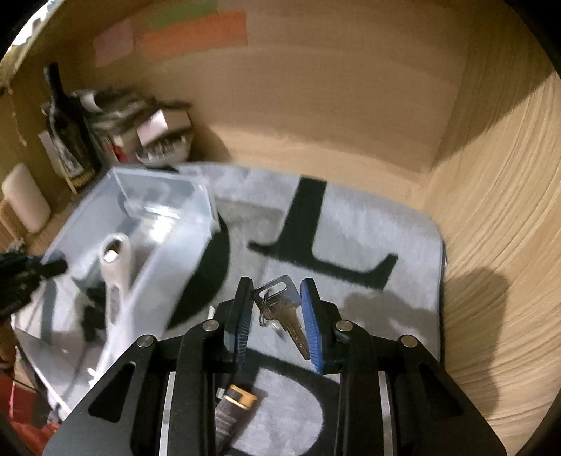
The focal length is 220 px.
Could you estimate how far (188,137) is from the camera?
0.338m

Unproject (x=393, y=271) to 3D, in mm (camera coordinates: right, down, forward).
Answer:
(140, 46, 226)

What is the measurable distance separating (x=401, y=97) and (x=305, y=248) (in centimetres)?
25.8

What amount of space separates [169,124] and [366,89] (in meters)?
0.310

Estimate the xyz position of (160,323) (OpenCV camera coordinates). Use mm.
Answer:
(-116, 93, 184)

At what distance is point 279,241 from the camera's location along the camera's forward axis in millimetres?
255

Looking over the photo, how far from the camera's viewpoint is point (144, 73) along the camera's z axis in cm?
28.0

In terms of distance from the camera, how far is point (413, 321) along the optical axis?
18.6cm

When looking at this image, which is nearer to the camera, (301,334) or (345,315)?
(301,334)

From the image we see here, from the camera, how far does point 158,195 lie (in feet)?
0.806

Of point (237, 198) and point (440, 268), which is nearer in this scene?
point (440, 268)

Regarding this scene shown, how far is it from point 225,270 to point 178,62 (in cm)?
35.7

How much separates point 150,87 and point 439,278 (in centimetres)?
57.1

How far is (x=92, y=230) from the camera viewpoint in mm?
211

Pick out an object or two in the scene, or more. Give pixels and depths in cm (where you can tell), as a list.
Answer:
- bin [168,245]
- battery [235,403]: 13.3 cm

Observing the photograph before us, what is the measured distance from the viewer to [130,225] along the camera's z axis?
265mm

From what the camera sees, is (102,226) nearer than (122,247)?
No

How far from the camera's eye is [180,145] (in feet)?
1.056
